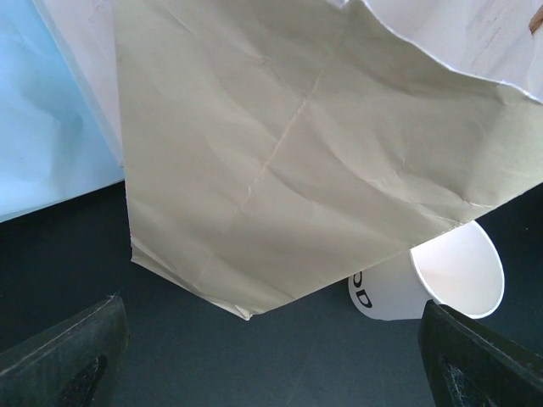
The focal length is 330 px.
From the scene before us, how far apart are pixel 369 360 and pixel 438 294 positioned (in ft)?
0.297

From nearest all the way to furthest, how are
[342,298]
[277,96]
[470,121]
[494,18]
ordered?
1. [470,121]
2. [277,96]
3. [494,18]
4. [342,298]

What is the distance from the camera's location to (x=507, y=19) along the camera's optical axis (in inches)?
5.09

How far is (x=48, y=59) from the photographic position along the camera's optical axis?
279 mm

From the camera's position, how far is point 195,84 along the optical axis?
96 mm

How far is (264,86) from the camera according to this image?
8.8cm

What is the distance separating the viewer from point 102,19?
296 millimetres

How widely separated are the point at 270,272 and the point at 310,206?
68 mm

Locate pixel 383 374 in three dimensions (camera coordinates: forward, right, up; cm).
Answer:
(30.5, 10.2, -15.6)

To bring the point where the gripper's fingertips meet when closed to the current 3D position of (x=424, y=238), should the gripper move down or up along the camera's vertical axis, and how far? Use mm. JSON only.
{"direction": "up", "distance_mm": 23}

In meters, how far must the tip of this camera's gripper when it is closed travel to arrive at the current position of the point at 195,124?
0.067

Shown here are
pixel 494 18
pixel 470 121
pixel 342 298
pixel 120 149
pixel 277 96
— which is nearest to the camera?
pixel 470 121

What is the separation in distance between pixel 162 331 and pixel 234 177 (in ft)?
0.615

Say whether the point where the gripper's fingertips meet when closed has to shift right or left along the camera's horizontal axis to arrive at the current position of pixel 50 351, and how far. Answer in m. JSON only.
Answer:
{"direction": "left", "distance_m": 0.044}

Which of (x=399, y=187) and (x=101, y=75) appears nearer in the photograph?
(x=399, y=187)

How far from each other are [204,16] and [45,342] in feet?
0.262

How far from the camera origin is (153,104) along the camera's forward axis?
0.358 feet

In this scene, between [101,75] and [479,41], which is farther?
[101,75]

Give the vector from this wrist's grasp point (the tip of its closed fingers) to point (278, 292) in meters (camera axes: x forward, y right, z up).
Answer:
(0.095, 0.003, -0.017)

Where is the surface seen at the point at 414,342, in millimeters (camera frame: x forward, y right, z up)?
(330, 142, -137)

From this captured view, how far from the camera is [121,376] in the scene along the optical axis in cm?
23.8

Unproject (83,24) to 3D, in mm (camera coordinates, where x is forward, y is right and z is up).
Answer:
(277, -159, 153)

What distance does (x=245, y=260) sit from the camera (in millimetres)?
177

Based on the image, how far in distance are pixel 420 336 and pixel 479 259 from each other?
216mm

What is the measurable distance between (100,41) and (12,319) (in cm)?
23.1

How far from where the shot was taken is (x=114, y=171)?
0.945 feet

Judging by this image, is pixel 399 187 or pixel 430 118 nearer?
pixel 430 118
